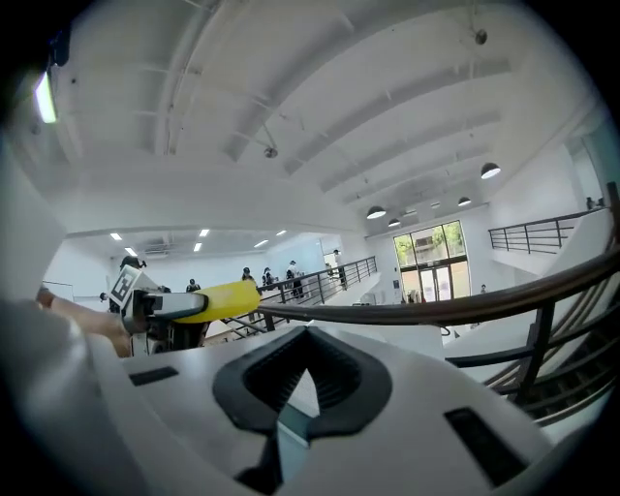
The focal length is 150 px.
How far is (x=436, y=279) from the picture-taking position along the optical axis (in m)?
5.779

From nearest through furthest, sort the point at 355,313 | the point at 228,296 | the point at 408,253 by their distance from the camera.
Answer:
1. the point at 228,296
2. the point at 355,313
3. the point at 408,253

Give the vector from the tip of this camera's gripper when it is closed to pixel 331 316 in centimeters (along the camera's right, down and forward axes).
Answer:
(10.2, 22.9, 49.6)

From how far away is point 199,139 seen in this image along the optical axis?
5.705 feet

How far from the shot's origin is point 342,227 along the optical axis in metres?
5.164

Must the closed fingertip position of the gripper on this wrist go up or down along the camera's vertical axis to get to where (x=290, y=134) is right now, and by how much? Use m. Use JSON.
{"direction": "up", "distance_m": 2.336}

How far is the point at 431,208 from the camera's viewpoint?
4.713 metres

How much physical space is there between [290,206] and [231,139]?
1.933 meters

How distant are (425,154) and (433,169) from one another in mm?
751

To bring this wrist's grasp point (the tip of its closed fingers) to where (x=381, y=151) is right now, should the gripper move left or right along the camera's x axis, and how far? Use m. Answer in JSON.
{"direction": "right", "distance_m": 1.883}

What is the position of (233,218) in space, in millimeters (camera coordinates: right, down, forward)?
(-1358, -589, 2420)

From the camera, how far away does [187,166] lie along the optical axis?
6.015ft

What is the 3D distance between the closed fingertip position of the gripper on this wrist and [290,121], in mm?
2613

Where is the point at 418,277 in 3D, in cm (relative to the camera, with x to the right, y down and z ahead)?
(538.4, 130.6, 628.3)

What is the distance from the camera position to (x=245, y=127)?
6.290 feet

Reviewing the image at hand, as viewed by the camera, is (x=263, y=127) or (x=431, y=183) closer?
(x=263, y=127)

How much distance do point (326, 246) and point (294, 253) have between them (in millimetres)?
1350

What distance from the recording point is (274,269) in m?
6.396

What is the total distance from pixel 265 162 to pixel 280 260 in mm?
4123

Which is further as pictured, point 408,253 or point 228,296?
point 408,253

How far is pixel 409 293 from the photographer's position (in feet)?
21.481

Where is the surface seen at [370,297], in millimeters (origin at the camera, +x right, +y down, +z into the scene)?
(3193, 2454, 7209)

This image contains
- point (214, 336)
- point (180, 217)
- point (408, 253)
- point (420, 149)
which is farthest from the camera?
point (408, 253)

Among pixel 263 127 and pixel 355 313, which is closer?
pixel 355 313

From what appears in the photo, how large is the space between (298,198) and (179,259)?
5.535 metres

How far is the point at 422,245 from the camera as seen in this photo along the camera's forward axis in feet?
19.722

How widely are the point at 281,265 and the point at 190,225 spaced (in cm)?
454.2
